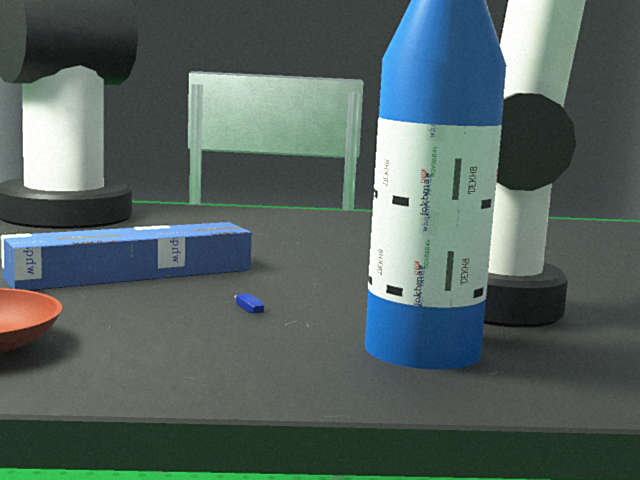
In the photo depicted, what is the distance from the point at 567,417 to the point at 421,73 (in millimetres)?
210

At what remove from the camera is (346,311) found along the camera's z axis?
2.162ft

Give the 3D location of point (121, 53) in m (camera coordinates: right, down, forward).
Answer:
(-0.206, -0.193, 0.915)

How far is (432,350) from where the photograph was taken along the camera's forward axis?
542mm

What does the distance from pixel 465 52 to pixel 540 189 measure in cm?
16.6

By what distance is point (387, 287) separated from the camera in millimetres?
546

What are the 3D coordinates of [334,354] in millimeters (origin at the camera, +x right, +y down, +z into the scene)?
(9, 73, 563)

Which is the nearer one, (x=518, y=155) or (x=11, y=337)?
(x=11, y=337)

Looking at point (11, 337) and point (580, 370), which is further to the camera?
point (580, 370)

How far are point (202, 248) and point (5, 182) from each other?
0.330m

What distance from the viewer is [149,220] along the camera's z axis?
96.6 cm

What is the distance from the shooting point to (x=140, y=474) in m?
1.903

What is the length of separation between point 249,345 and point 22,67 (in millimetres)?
451

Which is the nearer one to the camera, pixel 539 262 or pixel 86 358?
pixel 86 358

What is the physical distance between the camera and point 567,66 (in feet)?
2.048

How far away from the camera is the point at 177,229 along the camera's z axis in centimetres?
75.3

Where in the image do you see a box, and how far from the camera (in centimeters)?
(123, 255), 70.4 centimeters

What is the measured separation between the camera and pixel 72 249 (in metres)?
0.682
